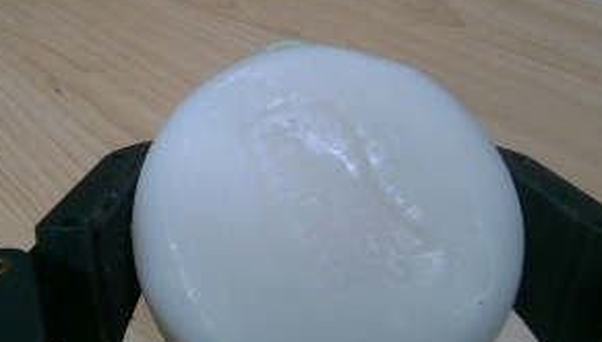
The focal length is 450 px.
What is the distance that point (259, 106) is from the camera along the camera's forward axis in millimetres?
75

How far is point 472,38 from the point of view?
26.9 centimetres

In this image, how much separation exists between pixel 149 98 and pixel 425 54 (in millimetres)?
160

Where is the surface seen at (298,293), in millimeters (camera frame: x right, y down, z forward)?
(0, 17, 65)

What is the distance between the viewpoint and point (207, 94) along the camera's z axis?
0.255 feet

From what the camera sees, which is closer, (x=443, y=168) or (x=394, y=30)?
(x=443, y=168)

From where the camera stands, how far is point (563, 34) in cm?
26.9

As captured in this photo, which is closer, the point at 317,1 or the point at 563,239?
the point at 563,239

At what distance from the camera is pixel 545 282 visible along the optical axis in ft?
0.254

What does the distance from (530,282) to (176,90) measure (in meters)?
0.214

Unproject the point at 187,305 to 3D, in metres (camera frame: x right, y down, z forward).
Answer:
(-0.017, 0.020, 0.066)

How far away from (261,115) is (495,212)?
0.132ft

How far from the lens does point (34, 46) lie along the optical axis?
276 mm

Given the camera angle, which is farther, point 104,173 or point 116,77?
point 116,77

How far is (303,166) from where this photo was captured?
71 mm

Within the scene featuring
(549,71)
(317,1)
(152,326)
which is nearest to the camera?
(152,326)

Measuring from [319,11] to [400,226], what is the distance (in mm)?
243

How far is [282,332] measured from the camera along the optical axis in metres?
0.064

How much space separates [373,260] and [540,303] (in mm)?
33

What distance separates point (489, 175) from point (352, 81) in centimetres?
2.7

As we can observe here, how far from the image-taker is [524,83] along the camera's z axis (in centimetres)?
24.9

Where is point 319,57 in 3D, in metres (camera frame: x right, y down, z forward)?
(0.003, -0.020, 0.080)

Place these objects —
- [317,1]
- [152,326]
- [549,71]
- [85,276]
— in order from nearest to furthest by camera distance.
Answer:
[85,276] → [152,326] → [549,71] → [317,1]
